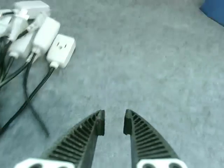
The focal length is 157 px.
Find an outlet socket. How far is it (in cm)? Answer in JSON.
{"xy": [62, 50], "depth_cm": 22.9}
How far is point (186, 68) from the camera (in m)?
0.279
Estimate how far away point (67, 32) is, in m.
0.261
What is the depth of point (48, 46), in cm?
22.1
